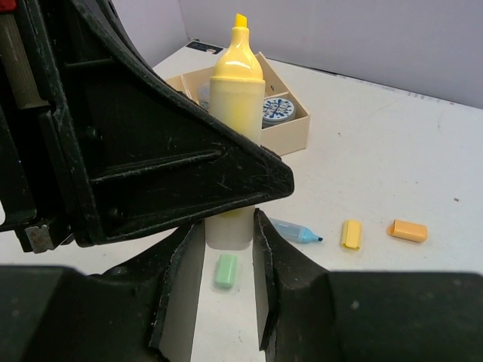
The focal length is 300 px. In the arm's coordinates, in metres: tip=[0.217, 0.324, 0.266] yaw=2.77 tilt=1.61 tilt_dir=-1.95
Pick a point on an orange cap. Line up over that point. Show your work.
Orange cap: pixel (407, 230)
Spot straight below the gripper: (229, 218)
Offset right in the picture ≈ 0.194 m
Offset up in the picture ≈ 0.124 m (as if seen from straight overhead; perspective puts the point's pixel below the landing spot)
Picture right, in the arm's axes = (cos(yaw), sin(yaw)) = (cos(2.77), sin(2.77)) = (-0.932, 0.363)
Picture up, in the arm's axes = (-sin(yaw), cos(yaw)) = (-0.363, -0.932)
Move = offset right × picture right + offset up × picture up = 0.194 × (-0.932, 0.363) + 0.124 × (-0.363, -0.932) = (-0.226, -0.045) m
New position = tip + move = (0.217, 0.324) + (-0.226, -0.045) = (-0.009, 0.279) m
Distance to move = √((-0.226)² + (-0.045)²) = 0.230 m
Lined up before moving (within 0.02 m)? 0.230 ≥ 0.02, so no
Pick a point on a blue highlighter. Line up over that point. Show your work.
Blue highlighter: pixel (296, 230)
Spot straight below the gripper: (229, 218)
Offset right in the picture ≈ 0.053 m
Offset up in the picture ≈ 0.136 m (as if seen from straight overhead; perspective puts the point's pixel below the landing spot)
Picture right, in the arm's axes = (cos(yaw), sin(yaw)) = (cos(2.77), sin(2.77)) = (-0.932, 0.363)
Picture up, in the arm's axes = (-sin(yaw), cos(yaw)) = (-0.363, -0.932)
Move = offset right × picture right + offset up × picture up = 0.053 × (-0.932, 0.363) + 0.136 × (-0.363, -0.932) = (-0.099, -0.108) m
New position = tip + move = (0.217, 0.324) + (-0.099, -0.108) = (0.118, 0.216) m
Distance to move = √((-0.099)² + (-0.108)²) = 0.147 m
Lined up before moving (within 0.02 m)? 0.147 ≥ 0.02, so no
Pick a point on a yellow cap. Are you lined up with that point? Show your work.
Yellow cap: pixel (351, 234)
Spot straight below the gripper: (229, 218)
Offset right in the picture ≈ 0.122 m
Offset up in the picture ≈ 0.124 m (as if seen from straight overhead; perspective puts the point's pixel below the landing spot)
Picture right, in the arm's axes = (cos(yaw), sin(yaw)) = (cos(2.77), sin(2.77)) = (-0.932, 0.363)
Picture up, in the arm's axes = (-sin(yaw), cos(yaw)) = (-0.363, -0.932)
Move = offset right × picture right + offset up × picture up = 0.122 × (-0.932, 0.363) + 0.124 × (-0.363, -0.932) = (-0.159, -0.071) m
New position = tip + move = (0.217, 0.324) + (-0.159, -0.071) = (0.058, 0.253) m
Distance to move = √((-0.159)² + (-0.071)²) = 0.174 m
Lined up (within 0.02 m)? 0.174 ≥ 0.02, so no
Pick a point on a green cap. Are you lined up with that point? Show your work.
Green cap: pixel (225, 271)
Spot straight below the gripper: (229, 218)
Offset right in the picture ≈ -0.043 m
Offset up in the picture ≈ 0.079 m (as if seen from straight overhead; perspective puts the point's pixel below the landing spot)
Picture right, in the arm's axes = (cos(yaw), sin(yaw)) = (cos(2.77), sin(2.77)) = (-0.932, 0.363)
Picture up, in the arm's axes = (-sin(yaw), cos(yaw)) = (-0.363, -0.932)
Move = offset right × picture right + offset up × picture up = -0.043 × (-0.932, 0.363) + 0.079 × (-0.363, -0.932) = (0.011, -0.089) m
New position = tip + move = (0.217, 0.324) + (0.011, -0.089) = (0.228, 0.235) m
Distance to move = √(0.011² + (-0.089)²) = 0.090 m
Lined up (within 0.02 m)? 0.090 ≥ 0.02, so no
